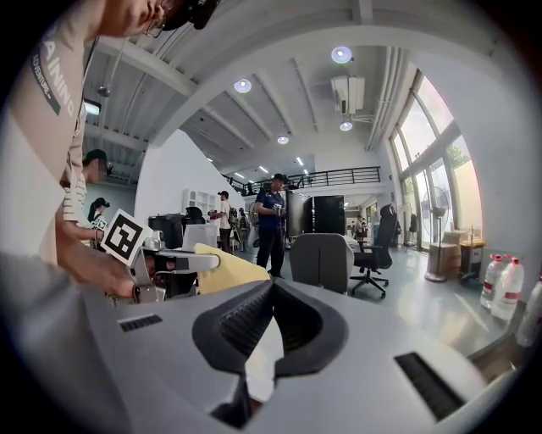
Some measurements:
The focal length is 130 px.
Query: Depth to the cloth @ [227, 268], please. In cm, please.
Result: 21.5cm
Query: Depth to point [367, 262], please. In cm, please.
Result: 137.1cm
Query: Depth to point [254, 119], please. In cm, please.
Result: 481.8cm
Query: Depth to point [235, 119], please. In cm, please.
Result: 488.2cm
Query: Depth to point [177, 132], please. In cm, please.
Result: 266.9cm
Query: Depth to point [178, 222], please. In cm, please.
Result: 184.2cm
